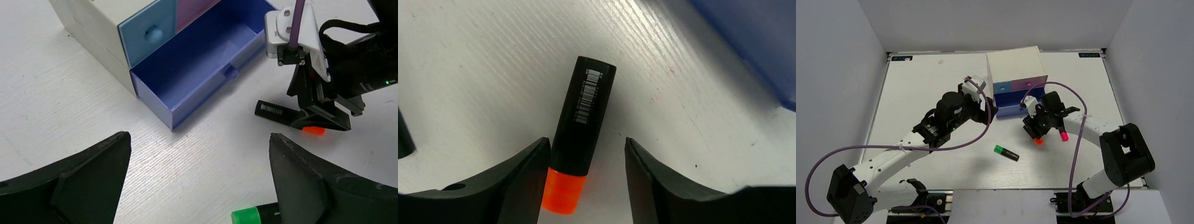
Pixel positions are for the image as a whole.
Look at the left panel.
TCP lateral offset to the light blue drawer at 151,31 (millimeters; use signs: + is right)	-57
jaw tips to the pulled-out periwinkle drawer at 199,59 forward along the gripper's pointing direction (millimeters)	246
remaining stroke from the jaw tips to the light blue drawer at 151,31 (millimeters)	162
